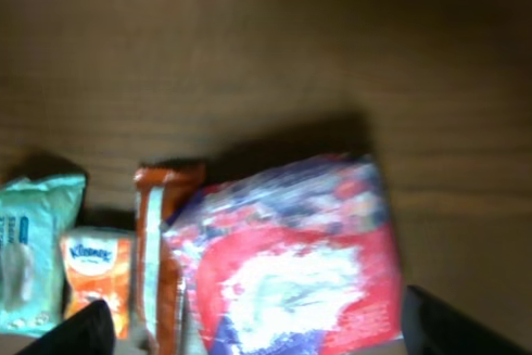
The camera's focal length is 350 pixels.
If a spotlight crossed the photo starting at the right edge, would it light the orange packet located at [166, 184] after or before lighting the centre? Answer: After
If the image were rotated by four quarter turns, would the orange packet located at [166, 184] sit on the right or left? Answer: Left
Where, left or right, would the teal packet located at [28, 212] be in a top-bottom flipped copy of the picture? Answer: Left
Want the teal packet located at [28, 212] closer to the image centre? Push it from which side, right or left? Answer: Left
